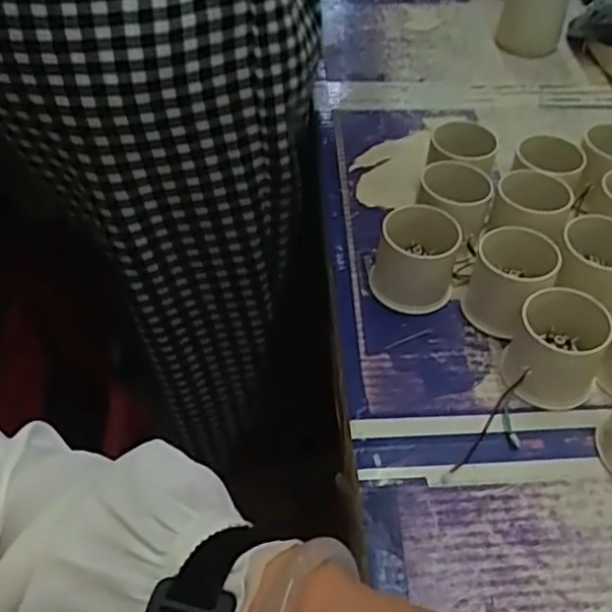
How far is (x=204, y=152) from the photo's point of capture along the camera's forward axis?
523 millimetres

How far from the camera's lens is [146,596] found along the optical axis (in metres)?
0.265

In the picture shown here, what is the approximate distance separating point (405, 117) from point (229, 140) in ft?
0.578

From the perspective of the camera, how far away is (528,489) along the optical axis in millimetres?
367

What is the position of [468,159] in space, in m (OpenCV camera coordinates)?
(0.118, -0.106, 0.492)

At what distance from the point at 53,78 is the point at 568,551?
0.424 meters

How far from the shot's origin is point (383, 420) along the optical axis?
1.298 feet

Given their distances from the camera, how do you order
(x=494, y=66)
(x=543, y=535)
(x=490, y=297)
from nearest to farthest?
(x=543, y=535) < (x=490, y=297) < (x=494, y=66)

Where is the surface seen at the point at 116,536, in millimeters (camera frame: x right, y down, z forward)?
(-76, 92, 277)

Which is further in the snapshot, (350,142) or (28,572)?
(350,142)

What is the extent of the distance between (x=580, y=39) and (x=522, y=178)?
0.311 m

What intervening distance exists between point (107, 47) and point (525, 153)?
0.307 metres

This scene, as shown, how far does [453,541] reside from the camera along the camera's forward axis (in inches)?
13.70

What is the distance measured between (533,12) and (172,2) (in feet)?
1.314

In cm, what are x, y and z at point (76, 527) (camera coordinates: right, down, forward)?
(-9.4, 9.0, 28.3)

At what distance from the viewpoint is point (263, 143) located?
53.8 centimetres

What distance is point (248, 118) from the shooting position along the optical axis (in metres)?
0.517

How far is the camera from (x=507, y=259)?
433 millimetres

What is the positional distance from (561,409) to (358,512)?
13.9cm

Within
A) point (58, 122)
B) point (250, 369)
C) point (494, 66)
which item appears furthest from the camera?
point (250, 369)

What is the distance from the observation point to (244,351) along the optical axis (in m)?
0.718

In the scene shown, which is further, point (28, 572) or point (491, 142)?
point (491, 142)

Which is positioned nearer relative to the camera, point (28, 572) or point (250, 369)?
point (28, 572)
